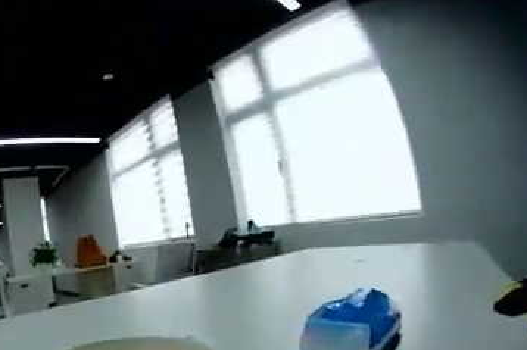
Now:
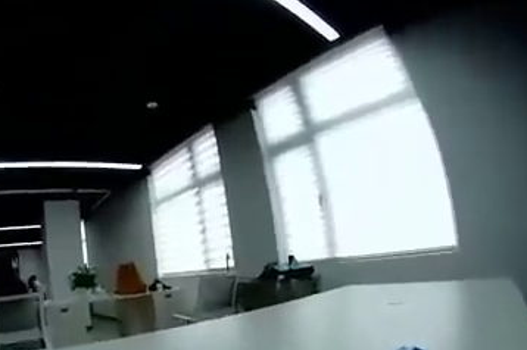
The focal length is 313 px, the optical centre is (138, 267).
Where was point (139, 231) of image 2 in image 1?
[98, 205]
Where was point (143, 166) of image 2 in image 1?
[101, 140]
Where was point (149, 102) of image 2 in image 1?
[105, 74]
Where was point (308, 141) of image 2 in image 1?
[267, 109]
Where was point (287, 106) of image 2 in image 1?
[246, 75]
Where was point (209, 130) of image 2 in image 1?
[167, 100]
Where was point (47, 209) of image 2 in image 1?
[7, 188]
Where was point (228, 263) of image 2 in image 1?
[188, 232]
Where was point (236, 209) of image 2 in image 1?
[194, 178]
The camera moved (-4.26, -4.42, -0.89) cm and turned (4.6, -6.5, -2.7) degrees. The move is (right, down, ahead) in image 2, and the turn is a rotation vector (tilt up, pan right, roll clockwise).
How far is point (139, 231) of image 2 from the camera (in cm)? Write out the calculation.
In image 1: (98, 205)
Lens distortion: small
Corrected for the turn = (98, 205) rotated by (-4.6, 6.5, 2.7) degrees = (136, 230)
Shift in x = 136 − 139 = -3 px, too small to triangulate
Depth by eye ≈ 573.2 cm
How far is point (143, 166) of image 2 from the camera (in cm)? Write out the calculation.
In image 1: (101, 140)
Lens distortion: too large to triangulate
Depth by eye ≈ 504.1 cm
